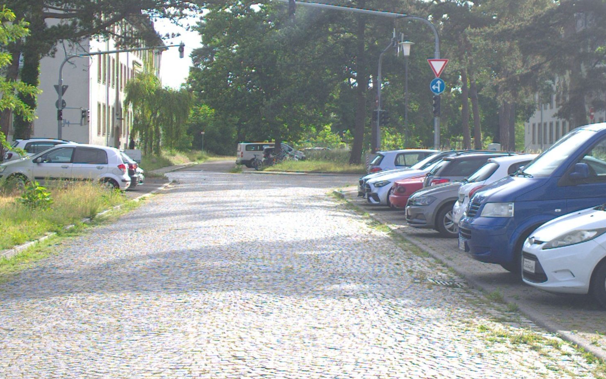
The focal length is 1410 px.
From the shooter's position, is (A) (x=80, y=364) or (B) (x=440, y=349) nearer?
(A) (x=80, y=364)

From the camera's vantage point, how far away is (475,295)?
15844 mm

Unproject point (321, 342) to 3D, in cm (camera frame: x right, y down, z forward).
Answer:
(14, 121, 1120)

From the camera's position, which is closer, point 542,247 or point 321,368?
point 321,368

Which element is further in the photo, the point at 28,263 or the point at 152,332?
the point at 28,263

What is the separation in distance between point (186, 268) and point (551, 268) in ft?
16.7

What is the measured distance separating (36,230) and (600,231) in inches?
431

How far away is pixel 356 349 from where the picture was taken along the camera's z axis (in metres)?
10.8

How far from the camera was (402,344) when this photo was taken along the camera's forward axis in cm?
1121

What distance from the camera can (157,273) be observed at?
16.9 m

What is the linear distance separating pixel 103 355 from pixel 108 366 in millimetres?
454

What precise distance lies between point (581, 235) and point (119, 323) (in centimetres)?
485

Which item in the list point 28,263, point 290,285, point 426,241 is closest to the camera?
point 290,285

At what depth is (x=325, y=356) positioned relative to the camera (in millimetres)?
10452

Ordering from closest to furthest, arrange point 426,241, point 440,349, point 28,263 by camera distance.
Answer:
1. point 440,349
2. point 28,263
3. point 426,241

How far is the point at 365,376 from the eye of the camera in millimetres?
9340

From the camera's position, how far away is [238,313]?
13.1 m

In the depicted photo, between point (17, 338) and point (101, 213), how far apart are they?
18.1 metres

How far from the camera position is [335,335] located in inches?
458

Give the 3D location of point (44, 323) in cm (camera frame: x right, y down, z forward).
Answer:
(-227, 117, 1244)

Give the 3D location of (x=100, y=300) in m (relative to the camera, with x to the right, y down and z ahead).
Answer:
(-2.01, 1.10, 14.05)

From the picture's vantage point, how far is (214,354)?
10287 mm

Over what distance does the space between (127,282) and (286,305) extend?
291cm
